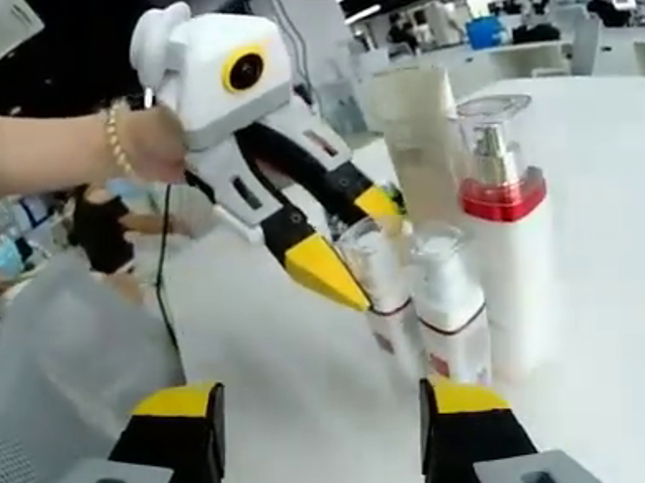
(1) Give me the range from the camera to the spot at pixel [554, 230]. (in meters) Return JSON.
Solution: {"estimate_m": 0.293}
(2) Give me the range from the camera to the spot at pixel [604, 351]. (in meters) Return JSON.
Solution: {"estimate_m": 0.168}
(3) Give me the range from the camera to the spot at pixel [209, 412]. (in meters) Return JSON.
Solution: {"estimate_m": 0.086}
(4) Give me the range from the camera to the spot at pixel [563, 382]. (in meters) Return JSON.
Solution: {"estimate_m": 0.169}
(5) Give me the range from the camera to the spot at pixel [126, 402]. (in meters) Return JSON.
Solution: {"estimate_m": 0.279}
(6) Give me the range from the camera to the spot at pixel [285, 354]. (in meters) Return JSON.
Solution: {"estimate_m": 0.302}
